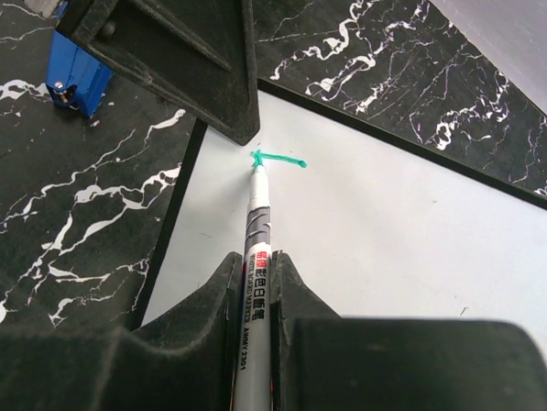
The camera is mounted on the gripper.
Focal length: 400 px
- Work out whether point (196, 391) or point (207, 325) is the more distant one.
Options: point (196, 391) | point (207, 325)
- point (207, 325)
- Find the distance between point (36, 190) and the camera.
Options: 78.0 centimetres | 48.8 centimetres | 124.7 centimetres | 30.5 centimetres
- 30.5 centimetres
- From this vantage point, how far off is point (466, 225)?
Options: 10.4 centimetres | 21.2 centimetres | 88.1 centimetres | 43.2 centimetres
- 21.2 centimetres
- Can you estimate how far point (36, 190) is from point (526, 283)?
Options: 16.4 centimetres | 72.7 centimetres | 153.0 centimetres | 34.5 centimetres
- 34.5 centimetres
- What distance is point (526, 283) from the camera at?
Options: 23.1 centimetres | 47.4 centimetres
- 23.1 centimetres
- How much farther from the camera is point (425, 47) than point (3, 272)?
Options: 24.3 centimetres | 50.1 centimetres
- 24.3 centimetres
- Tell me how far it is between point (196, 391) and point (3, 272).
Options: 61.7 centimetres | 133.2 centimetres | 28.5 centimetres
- 28.5 centimetres
